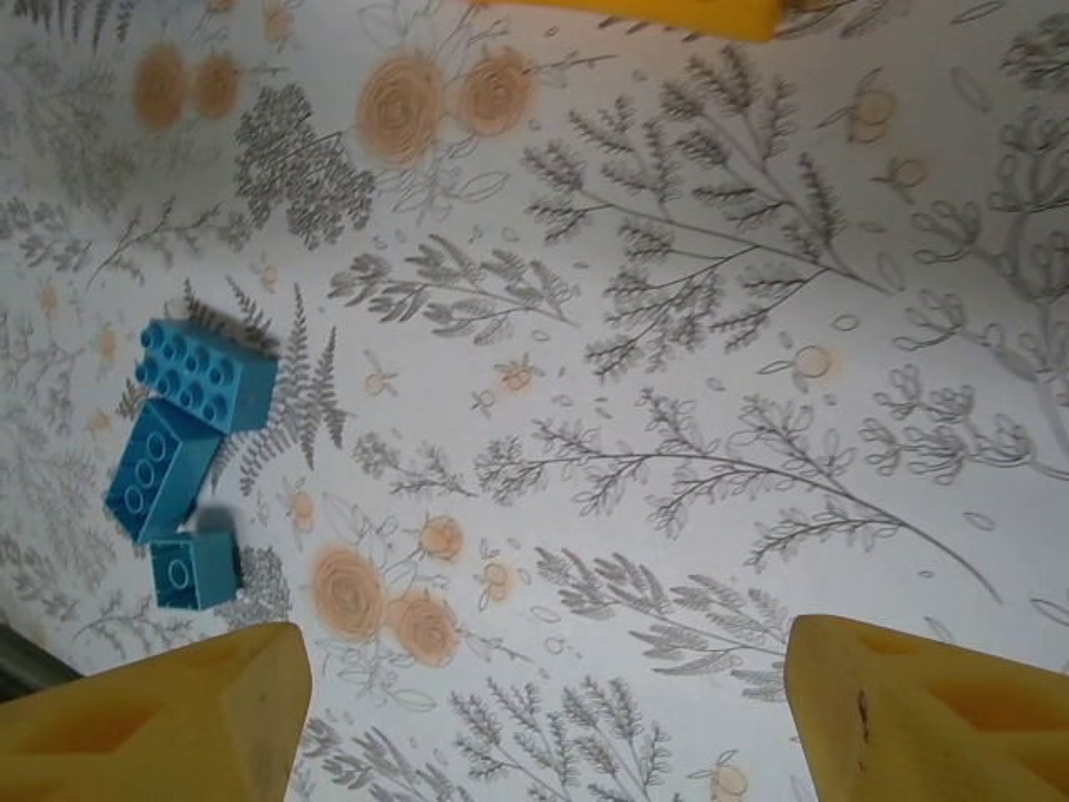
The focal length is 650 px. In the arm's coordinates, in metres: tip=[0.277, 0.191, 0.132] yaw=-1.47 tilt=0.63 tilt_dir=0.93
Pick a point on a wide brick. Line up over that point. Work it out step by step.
Wide brick: at (207, 373)
Spot straight below the gripper: (726, 504)
Gap right in the image ≈ -0.205 m
Gap up in the image ≈ 0.044 m
Image right, in the arm's axes = (cos(yaw), sin(yaw)) = (cos(-1.47), sin(-1.47)) = (0.101, -0.995)
Image up, in the arm's axes = (-sin(yaw), cos(yaw)) = (0.995, 0.101)
Move = gap right · image right + gap up · image up = -0.205 · (0.101, -0.995) + 0.044 · (0.995, 0.101) = (0.023, 0.208) m
New position = tip + move = (0.277, 0.191) + (0.023, 0.208) = (0.300, 0.399) m
Length of the move = √(0.023² + 0.208²) = 0.209 m
Lined up already (within 0.02 m)? 0.209 ≥ 0.02, so no
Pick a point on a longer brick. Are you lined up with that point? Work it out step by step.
Longer brick: at (159, 472)
Spot straight below the gripper: (726, 504)
Gap right in the image ≈ -0.247 m
Gap up in the image ≈ 0.000 m
Image right, in the arm's axes = (cos(yaw), sin(yaw)) = (cos(-1.47), sin(-1.47)) = (0.101, -0.995)
Image up, in the arm's axes = (-sin(yaw), cos(yaw)) = (0.995, 0.101)
Move = gap right · image right + gap up · image up = -0.247 · (0.101, -0.995) + 0.000 · (0.995, 0.101) = (-0.025, 0.246) m
New position = tip + move = (0.277, 0.191) + (-0.025, 0.246) = (0.252, 0.437) m
Length of the move = √((-0.025)² + 0.246²) = 0.247 m
Lined up (within 0.02 m)? 0.247 ≥ 0.02, so no
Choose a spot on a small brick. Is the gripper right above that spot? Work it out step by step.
Small brick: at (196, 570)
Spot straight below the gripper: (726, 504)
Gap right in the image ≈ -0.222 m
Gap up in the image ≈ -0.042 m
Image right, in the arm's axes = (cos(yaw), sin(yaw)) = (cos(-1.47), sin(-1.47)) = (0.101, -0.995)
Image up, in the arm's axes = (-sin(yaw), cos(yaw)) = (0.995, 0.101)
Move = gap right · image right + gap up · image up = -0.222 · (0.101, -0.995) + (-0.042) · (0.995, 0.101) = (-0.064, 0.217) m
New position = tip + move = (0.277, 0.191) + (-0.064, 0.217) = (0.213, 0.408) m
Length of the move = √((-0.064)² + 0.217²) = 0.226 m
Lined up (within 0.02 m)? 0.226 ≥ 0.02, so no
